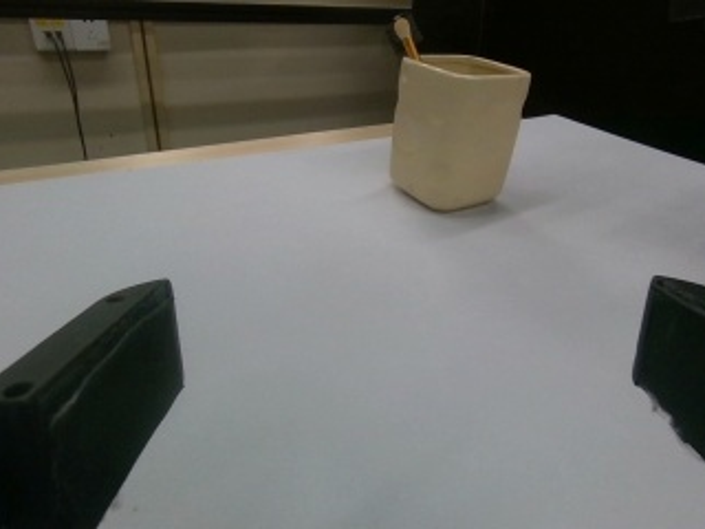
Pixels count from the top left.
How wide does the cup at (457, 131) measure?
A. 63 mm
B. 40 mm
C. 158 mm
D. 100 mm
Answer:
D
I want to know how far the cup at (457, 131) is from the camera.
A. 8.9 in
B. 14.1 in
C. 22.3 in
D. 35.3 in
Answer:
B
